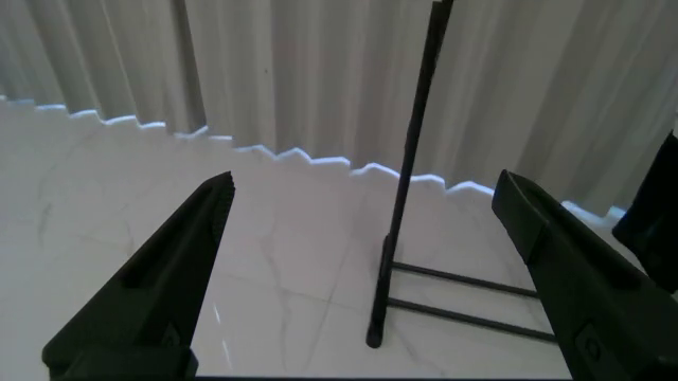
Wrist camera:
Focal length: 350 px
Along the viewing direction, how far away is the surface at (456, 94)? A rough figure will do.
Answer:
1.3 m
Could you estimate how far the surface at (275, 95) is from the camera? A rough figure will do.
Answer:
1.4 m
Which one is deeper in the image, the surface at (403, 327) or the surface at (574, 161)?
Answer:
the surface at (574, 161)
